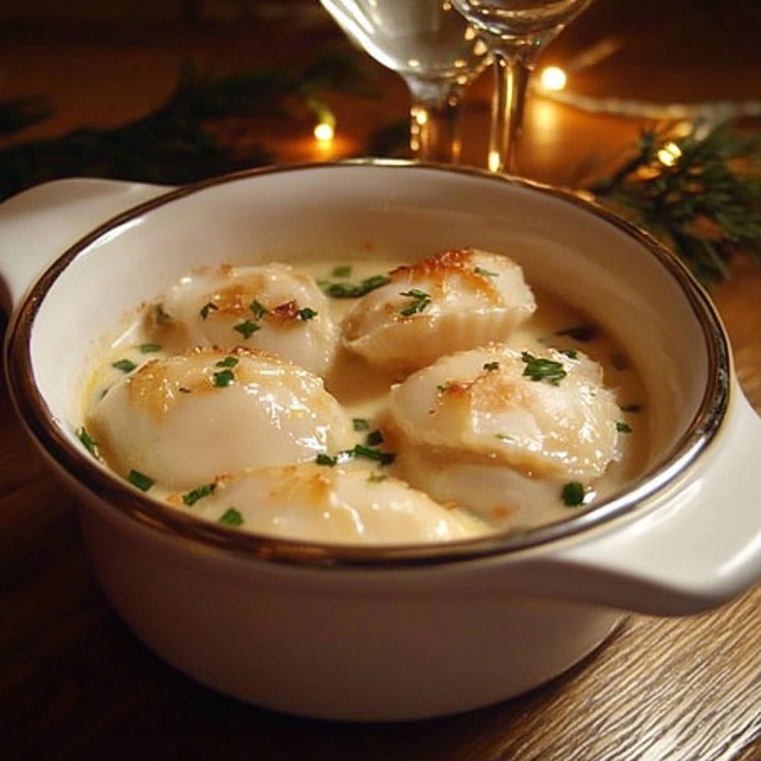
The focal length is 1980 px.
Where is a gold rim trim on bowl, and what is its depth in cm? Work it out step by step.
Position in the image: (357, 553)
Endpoints: (17, 409), (725, 409)
Apparent size = 725 - 17 = 708 px
True size ≈ 12.9 cm
Distance = focal length × true size / apparent size = 1980 × 12.9 / 708 = 36.1 cm
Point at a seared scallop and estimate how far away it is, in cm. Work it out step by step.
Position in the image: (330, 506)
Endpoints: (175, 497), (487, 529)
Apparent size = √((487 - 175)² + (529 - 497)²) = 314 px
True size ≈ 5.9 cm
Distance = focal length × true size / apparent size = 1980 × 5.9 / 314 = 37.2 cm
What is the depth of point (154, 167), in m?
0.536
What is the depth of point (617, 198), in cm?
53.2
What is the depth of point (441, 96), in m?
0.513
